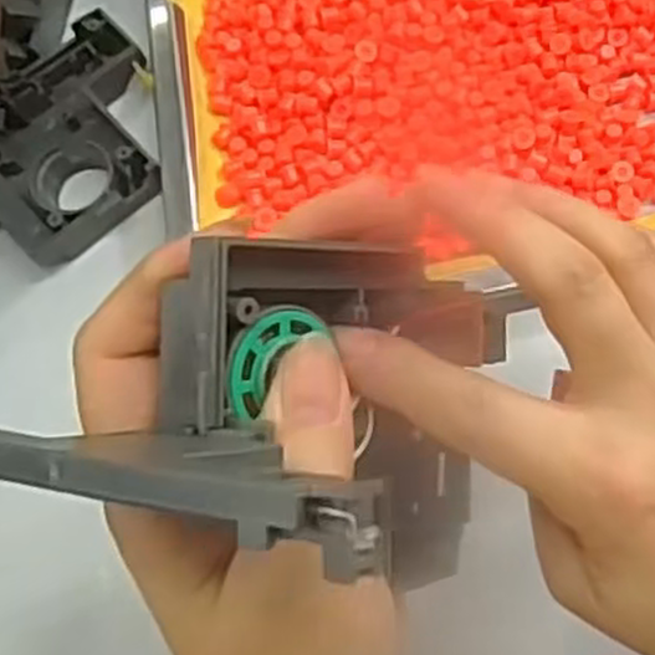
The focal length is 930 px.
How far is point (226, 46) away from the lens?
0.392m

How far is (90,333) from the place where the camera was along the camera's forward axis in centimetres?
21.5

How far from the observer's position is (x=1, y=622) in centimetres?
35.4

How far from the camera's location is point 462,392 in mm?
216

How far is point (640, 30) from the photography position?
1.197 feet

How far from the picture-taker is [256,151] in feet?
1.250

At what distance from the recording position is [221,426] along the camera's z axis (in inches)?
7.67

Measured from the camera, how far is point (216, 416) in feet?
0.638
